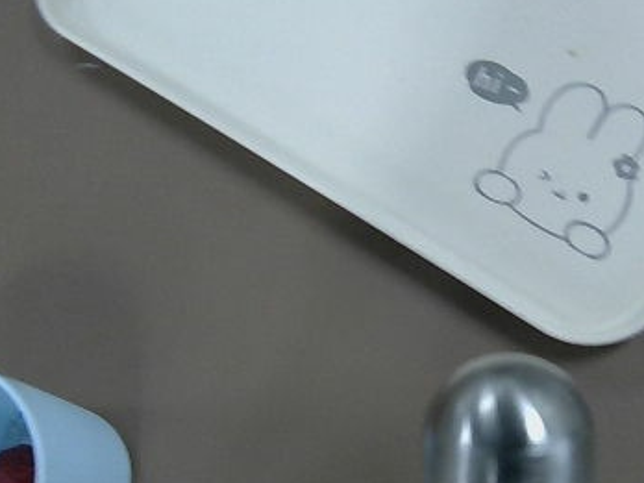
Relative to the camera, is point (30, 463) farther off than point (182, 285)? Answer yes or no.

no

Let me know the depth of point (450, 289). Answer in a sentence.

Point (450, 289) lies at roughly 33.5cm from the camera.

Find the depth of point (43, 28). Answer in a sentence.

The depth of point (43, 28) is 40.9cm.

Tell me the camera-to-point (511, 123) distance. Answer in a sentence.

Relative to the camera, point (511, 123) sits at a depth of 34.5cm.

